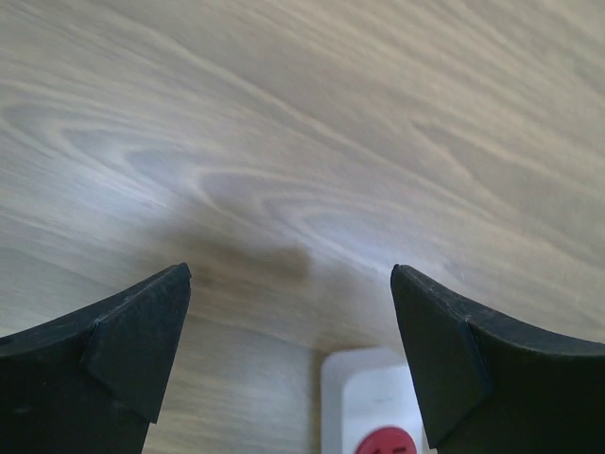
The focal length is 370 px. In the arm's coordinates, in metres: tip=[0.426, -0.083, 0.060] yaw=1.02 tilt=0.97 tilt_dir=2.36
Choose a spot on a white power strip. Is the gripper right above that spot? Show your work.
White power strip: at (371, 411)
Going straight down, the gripper lands at: (266, 267)
Error right in the image ~ 0.046 m
Error up in the image ~ -0.071 m
Image right, in the arm's axes = (cos(yaw), sin(yaw)) = (cos(1.02), sin(1.02)) = (0.523, 0.852)
Image up, in the arm's axes = (-sin(yaw), cos(yaw)) = (-0.852, 0.523)
Move = error right * image right + error up * image up = 0.046 * (0.523, 0.852) + (-0.071) * (-0.852, 0.523) = (0.085, 0.002) m
Goal = tip + move = (0.426, -0.083) + (0.085, 0.002) = (0.511, -0.081) m
Length of the move = sqrt(0.085**2 + 0.002**2) = 0.085 m
Lined up (within 0.02 m)? 0.085 >= 0.02, so no
